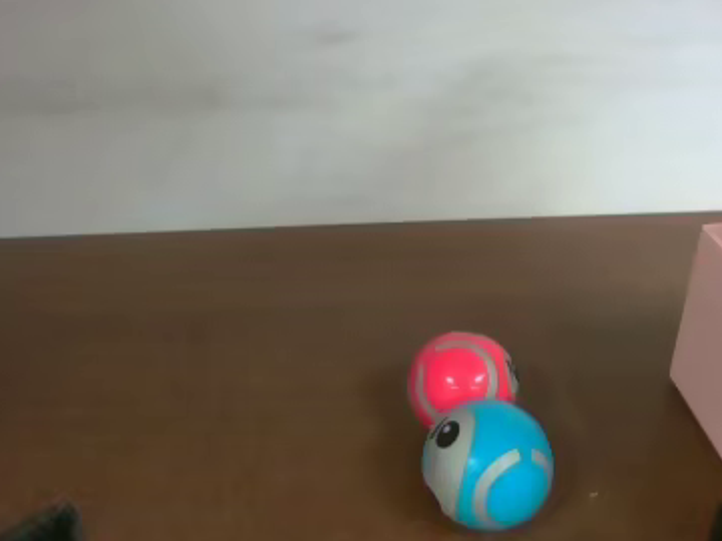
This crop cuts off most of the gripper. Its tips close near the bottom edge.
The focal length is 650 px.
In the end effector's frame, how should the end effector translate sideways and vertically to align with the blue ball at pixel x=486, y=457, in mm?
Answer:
Aligning the claw with the blue ball at pixel x=486, y=457 in the gripper's frame takes 35 millimeters to the right and 107 millimeters down.
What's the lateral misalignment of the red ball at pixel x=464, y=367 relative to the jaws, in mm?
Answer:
Roughly 30 millimeters to the right for the red ball at pixel x=464, y=367.
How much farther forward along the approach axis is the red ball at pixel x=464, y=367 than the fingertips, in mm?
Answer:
212 millimeters forward.
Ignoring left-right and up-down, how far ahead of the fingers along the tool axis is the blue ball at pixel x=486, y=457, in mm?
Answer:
It's 148 millimeters.
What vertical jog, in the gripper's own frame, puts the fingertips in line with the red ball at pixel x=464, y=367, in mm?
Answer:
The up/down move of the end effector in its own frame that lines it up with the red ball at pixel x=464, y=367 is 101 millimeters down.
